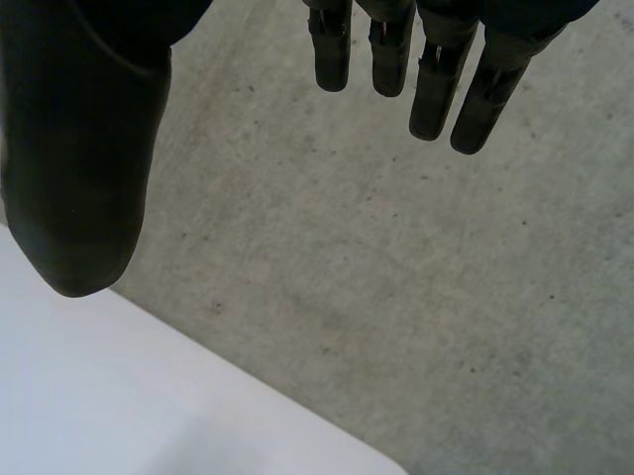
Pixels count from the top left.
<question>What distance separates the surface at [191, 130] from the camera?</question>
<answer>65.9 cm</answer>
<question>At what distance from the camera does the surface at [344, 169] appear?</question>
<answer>64.9 cm</answer>
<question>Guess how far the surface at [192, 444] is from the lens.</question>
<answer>49.3 cm</answer>
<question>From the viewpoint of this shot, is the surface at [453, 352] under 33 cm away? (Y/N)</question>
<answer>N</answer>
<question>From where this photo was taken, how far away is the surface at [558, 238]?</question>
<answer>63.4 cm</answer>
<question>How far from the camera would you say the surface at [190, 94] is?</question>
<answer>65.5 cm</answer>
